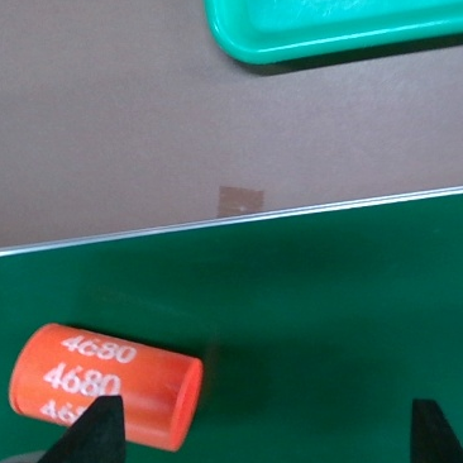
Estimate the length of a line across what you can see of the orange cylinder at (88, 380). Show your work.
Real size ≈ 8.8 cm
Opposite edges: (15, 363), (196, 407)
Size in pixels = sqrt((196 - 15)^2 + (407 - 363)^2) = 186 px
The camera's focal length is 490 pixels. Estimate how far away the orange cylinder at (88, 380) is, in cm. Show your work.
Depth = focal length * real size / size in pixels = 490 * 8.8 / 186 = 23.2 cm
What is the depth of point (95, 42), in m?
0.306
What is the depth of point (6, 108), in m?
0.316
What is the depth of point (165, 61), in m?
0.306
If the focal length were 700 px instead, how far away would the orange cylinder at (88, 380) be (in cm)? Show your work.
Depth = focal length * real size / size in pixels = 700 * 8.8 / 186 = 33.1 cm
